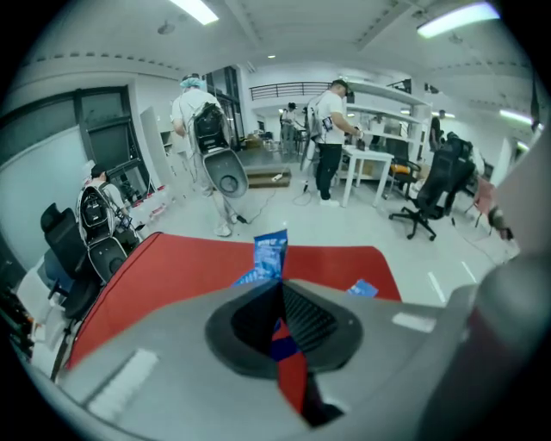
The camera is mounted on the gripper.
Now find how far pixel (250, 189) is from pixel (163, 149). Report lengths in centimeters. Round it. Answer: Around 168 cm, point to point.
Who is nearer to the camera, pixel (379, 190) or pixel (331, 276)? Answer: Pixel (331, 276) is closest.
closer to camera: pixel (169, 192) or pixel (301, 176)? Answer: Pixel (169, 192), I think.
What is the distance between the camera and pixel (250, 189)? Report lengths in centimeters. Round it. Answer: 244 cm.
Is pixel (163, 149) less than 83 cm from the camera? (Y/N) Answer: N
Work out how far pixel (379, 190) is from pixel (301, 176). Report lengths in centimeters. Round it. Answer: About 166 cm.
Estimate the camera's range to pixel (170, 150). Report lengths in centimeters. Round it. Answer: 175 cm, roughly.
